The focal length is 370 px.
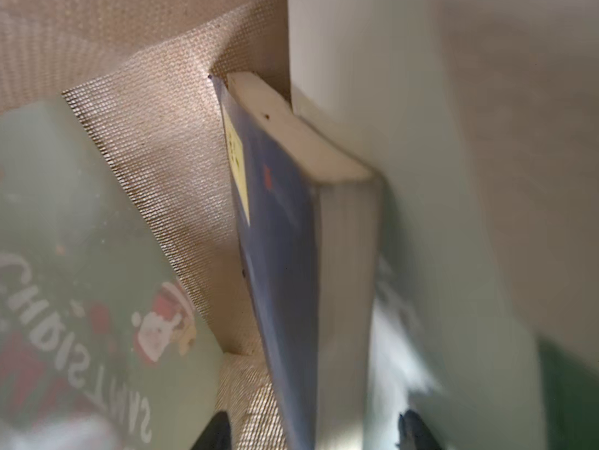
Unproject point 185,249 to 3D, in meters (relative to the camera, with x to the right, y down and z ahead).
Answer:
(-0.080, 0.016, 0.267)

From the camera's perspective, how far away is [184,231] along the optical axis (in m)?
0.259

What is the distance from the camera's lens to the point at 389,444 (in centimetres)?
9.9

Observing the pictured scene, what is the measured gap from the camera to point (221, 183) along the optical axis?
243mm

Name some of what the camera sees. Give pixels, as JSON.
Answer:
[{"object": "upright navy book", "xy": [287, 260]}]

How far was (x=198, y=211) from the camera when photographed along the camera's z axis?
25.2 cm

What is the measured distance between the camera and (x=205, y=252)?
0.873 feet

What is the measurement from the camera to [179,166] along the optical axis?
0.776 ft

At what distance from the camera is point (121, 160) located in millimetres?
231

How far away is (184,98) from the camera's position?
216 millimetres
